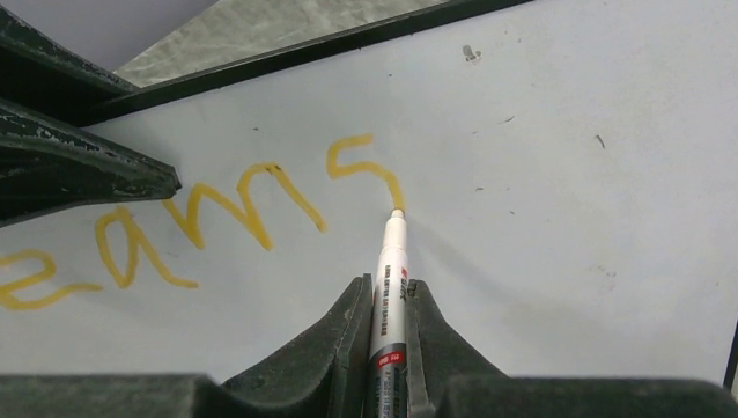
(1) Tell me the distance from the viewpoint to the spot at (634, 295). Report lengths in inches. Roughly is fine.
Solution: 9 inches.
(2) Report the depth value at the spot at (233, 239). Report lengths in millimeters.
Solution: 189 millimeters.
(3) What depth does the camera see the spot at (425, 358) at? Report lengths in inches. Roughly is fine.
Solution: 3 inches.
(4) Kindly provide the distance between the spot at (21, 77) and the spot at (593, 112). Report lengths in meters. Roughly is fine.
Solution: 0.18 meters.
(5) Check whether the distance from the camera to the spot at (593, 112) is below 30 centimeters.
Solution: Yes.
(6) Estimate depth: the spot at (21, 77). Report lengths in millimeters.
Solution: 148 millimeters.
